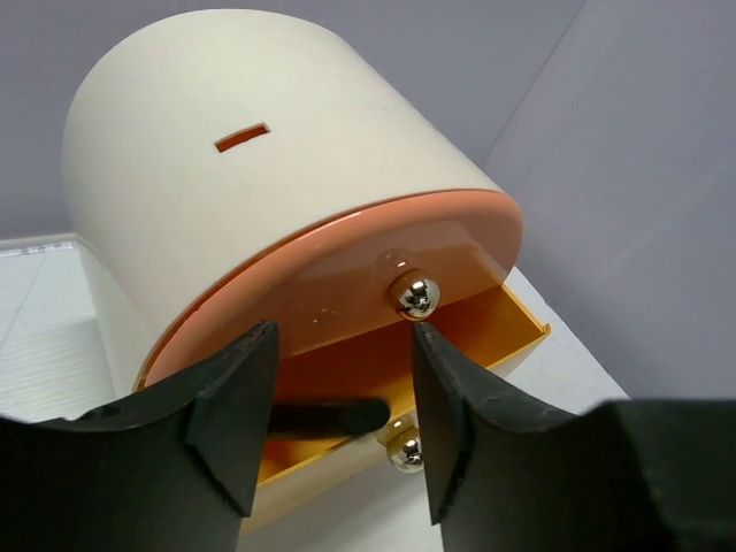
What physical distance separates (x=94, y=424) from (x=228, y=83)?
0.589 ft

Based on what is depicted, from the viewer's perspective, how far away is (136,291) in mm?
178

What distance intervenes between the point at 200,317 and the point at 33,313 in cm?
28.4

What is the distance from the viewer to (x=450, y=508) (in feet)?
0.280

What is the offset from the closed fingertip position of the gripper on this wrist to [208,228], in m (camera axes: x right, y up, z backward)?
(-0.050, 0.036, -0.015)

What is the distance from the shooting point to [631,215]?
528 millimetres

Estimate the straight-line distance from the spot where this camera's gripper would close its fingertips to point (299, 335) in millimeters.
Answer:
45

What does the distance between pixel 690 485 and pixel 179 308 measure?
0.505ft

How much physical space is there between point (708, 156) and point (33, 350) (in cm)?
64.0

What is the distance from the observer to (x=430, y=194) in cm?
17.9

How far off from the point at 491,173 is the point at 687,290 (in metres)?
0.302

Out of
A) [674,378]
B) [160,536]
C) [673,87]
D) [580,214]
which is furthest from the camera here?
[580,214]

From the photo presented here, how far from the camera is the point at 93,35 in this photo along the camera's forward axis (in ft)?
1.015

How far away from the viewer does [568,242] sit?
60.1 centimetres

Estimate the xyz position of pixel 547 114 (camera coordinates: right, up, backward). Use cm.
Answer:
(24.8, 21.9, -59.0)

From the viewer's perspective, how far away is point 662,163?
19.39 inches

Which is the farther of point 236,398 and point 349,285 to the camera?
point 349,285

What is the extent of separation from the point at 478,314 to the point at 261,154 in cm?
18.5

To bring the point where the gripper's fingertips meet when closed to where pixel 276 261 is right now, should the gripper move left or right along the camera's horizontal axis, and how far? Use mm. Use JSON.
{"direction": "left", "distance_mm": 23}

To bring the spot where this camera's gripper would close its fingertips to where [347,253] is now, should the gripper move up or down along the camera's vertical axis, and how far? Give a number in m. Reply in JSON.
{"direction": "up", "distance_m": 0.027}

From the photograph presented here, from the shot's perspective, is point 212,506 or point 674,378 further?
point 674,378

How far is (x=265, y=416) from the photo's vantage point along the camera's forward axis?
0.426 feet

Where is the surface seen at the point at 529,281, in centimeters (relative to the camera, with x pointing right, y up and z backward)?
(24.9, -0.1, -65.8)

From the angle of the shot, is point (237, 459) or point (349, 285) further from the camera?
point (349, 285)

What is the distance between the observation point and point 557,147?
0.589 meters

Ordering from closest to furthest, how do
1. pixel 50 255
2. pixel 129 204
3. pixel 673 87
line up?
pixel 129 204, pixel 50 255, pixel 673 87

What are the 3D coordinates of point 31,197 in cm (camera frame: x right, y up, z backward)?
(-27.7, 7.0, -37.7)
